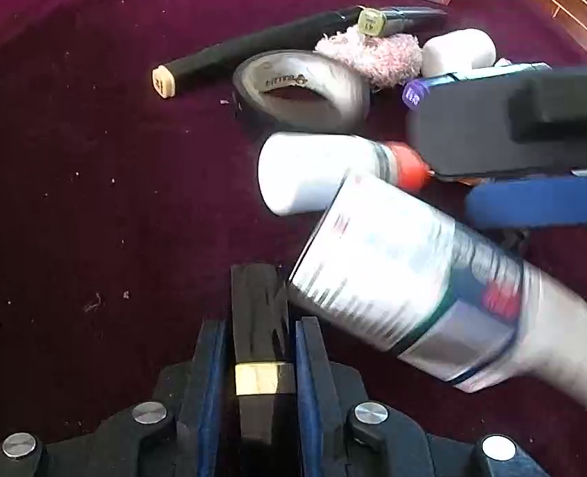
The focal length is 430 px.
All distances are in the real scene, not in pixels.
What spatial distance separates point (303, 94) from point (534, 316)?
14.2 cm

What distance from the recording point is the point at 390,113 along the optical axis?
20.6cm

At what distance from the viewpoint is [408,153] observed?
164 mm

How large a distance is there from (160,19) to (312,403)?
22.1 centimetres

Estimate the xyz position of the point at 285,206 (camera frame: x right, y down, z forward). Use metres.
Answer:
(-0.003, -0.011, 0.143)

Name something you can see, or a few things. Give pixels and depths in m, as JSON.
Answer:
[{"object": "black lipstick tube", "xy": [258, 312], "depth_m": 0.114}, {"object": "tape roll", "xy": [302, 89], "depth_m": 0.198}, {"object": "pink puff", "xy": [371, 51], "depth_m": 0.190}, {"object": "red-capped white bottle", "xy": [323, 173], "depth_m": 0.141}]

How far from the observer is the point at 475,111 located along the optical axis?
0.070 m

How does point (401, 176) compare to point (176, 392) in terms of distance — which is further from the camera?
point (401, 176)

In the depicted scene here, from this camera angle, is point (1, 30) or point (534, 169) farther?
point (1, 30)

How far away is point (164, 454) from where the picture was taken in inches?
2.61

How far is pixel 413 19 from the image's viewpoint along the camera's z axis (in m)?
0.241

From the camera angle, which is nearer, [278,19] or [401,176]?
[401,176]

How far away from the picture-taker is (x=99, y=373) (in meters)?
0.114

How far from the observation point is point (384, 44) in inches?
7.53

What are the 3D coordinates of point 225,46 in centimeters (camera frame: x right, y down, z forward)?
(-3.2, -9.3, 19.0)

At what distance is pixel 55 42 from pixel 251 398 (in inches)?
8.10

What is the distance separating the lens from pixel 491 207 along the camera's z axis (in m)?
0.151

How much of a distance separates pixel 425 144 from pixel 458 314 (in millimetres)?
59
